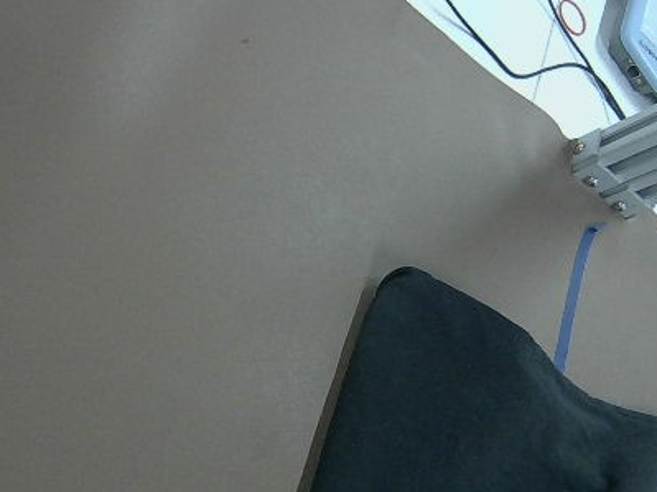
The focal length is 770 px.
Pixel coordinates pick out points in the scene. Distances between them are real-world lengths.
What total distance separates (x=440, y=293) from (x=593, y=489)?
0.527ft

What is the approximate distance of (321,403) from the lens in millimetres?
391

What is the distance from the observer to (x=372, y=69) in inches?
19.05

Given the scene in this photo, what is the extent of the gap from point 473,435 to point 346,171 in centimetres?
16.8

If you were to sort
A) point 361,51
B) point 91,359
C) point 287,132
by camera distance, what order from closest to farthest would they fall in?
1. point 91,359
2. point 287,132
3. point 361,51

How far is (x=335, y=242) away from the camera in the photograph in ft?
1.401

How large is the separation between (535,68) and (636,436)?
0.389 metres

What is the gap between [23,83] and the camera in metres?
0.349

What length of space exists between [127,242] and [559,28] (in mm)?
603

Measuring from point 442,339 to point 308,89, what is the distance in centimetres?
16.5

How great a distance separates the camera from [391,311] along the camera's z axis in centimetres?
43.3

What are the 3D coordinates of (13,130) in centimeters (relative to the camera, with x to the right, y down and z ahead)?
(-14.2, -5.2, 34.0)

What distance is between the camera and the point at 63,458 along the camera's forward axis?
31.1 centimetres

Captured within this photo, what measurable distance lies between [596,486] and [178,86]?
0.350m

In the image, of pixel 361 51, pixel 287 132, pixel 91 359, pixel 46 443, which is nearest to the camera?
pixel 46 443

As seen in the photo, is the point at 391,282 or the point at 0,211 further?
the point at 391,282

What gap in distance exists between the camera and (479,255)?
1.606ft

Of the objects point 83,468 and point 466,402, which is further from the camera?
point 466,402

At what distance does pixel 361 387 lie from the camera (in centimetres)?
40.6

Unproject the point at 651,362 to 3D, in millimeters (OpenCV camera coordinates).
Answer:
(230, 84, 557)

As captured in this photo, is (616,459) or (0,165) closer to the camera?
(0,165)

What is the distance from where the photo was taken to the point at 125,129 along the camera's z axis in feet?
1.223

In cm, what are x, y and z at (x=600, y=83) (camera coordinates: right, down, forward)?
(28.3, -17.0, 82.1)
